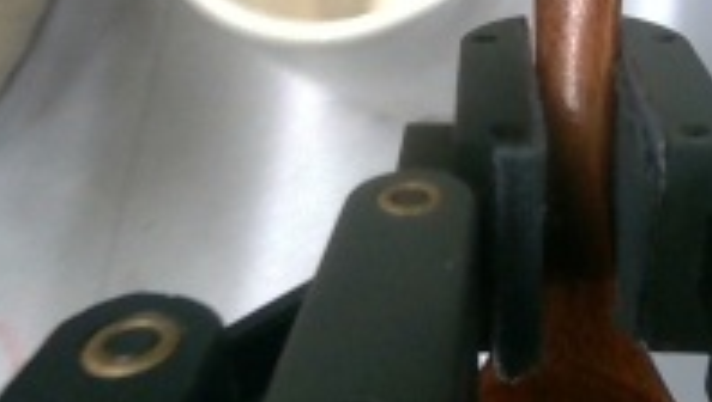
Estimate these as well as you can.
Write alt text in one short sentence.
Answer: A dark robot gripper holds a glossy brown wooden handle above a pale surface.
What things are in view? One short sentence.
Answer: A dark robot gripper, a glossy brown wooden utensil, a pale surface and part of a round cream-rimmed object are in view.
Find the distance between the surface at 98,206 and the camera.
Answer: Approx. 20.9 cm
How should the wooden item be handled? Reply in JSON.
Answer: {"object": "brown wooden utensil", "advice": "Keep a firm, even grip on the handle so the smooth wood does not slip or twist."}
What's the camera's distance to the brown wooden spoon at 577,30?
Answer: Approx. 8.7 cm
